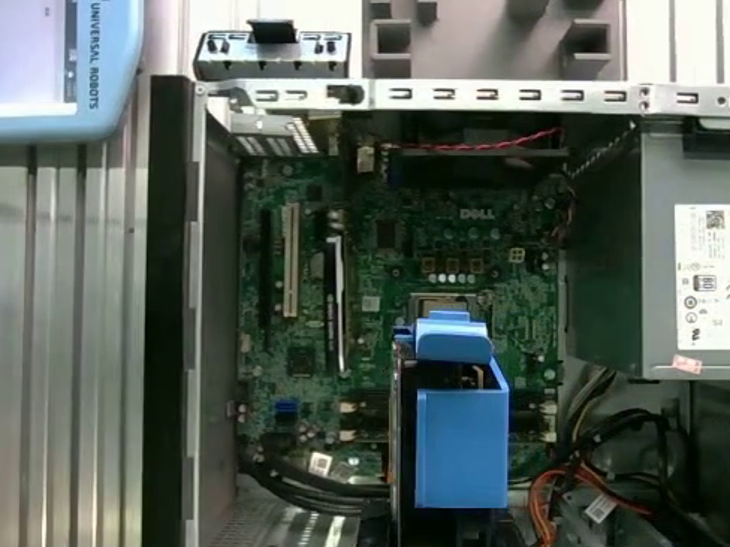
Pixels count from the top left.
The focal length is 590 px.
the motherboard at [361, 281] depth from viewpoint ... 45.4 cm.
pixel [314, 422] depth from viewpoint ... 44.9 cm.
the pendant at [18, 26] depth from viewpoint ... 47.0 cm.
